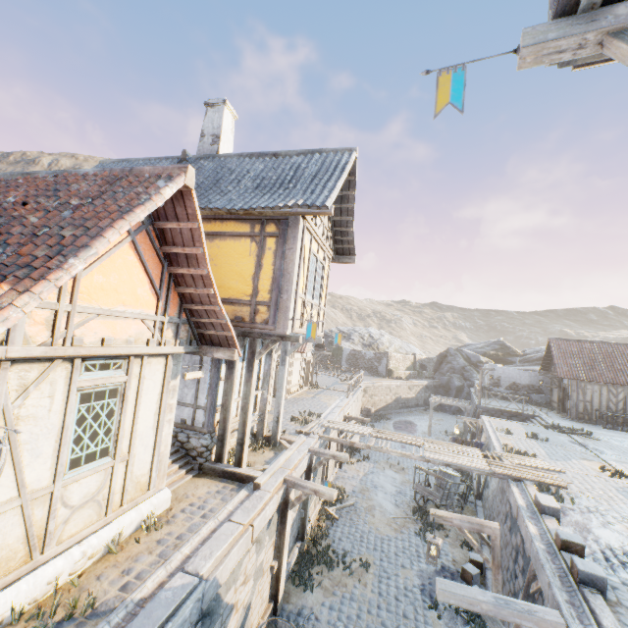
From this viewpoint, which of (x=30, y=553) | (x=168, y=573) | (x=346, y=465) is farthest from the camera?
(x=346, y=465)

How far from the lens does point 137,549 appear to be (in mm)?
5418

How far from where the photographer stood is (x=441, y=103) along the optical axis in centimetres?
318

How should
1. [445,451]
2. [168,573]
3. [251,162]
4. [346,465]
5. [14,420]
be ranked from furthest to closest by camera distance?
1. [346,465]
2. [445,451]
3. [251,162]
4. [168,573]
5. [14,420]

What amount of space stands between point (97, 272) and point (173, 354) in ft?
8.14

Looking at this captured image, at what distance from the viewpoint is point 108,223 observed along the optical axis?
3920 mm

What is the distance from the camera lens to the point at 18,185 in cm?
536

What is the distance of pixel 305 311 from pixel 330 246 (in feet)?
10.6

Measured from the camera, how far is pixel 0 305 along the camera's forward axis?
290cm

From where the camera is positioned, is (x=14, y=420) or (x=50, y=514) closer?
(x=14, y=420)

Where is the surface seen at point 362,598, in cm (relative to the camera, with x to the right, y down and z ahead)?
(139, 811, 897)

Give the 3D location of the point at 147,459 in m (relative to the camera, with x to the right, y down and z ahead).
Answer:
(-3.30, 2.89, 6.23)

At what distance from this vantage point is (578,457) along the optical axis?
44.6 feet

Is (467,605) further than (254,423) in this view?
No

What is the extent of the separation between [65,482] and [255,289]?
5.12m

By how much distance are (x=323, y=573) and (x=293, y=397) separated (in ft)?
35.1

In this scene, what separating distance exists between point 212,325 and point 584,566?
829 cm

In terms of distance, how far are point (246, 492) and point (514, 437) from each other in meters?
14.6

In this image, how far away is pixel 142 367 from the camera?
585 centimetres

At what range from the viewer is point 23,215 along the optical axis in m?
4.36

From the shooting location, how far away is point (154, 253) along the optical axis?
5695 millimetres

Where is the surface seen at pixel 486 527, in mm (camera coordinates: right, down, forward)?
(3974, 4925, 7246)
